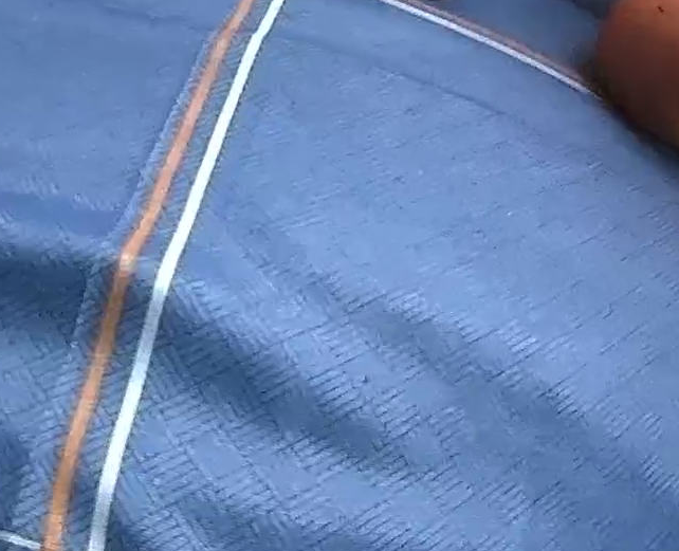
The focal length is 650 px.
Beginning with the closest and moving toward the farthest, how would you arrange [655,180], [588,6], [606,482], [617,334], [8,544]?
[8,544] → [606,482] → [617,334] → [655,180] → [588,6]

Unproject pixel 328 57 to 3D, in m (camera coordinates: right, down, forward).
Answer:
(-0.004, -0.074, 0.209)

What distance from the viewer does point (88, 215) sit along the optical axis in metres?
0.15

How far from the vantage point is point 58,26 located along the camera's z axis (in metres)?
0.19

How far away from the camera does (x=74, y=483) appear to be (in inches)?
4.75

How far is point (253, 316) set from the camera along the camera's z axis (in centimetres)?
15.0

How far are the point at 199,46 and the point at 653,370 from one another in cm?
17.3

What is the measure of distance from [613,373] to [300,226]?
0.322 ft

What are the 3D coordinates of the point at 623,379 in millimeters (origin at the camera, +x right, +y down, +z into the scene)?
(83, 27, 177)

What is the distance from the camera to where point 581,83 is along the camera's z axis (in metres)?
0.26

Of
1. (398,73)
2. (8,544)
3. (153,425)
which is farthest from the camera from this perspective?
(398,73)

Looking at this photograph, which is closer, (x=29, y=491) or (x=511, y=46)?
(x=29, y=491)

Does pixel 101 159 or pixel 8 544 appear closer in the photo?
pixel 8 544

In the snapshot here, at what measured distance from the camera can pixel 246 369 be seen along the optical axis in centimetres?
14.4

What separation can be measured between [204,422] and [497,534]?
74mm

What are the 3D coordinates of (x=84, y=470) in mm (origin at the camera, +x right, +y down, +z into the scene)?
(-53, 38, 123)

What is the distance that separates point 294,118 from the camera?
0.624 feet

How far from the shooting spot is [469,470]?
149 mm

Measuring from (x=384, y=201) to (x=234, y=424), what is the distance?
0.08 metres

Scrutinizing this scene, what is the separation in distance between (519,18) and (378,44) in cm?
9.0

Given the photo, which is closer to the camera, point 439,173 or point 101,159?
point 101,159

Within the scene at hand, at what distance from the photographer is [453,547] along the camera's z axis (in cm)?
13.7

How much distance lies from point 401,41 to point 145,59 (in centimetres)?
9.1
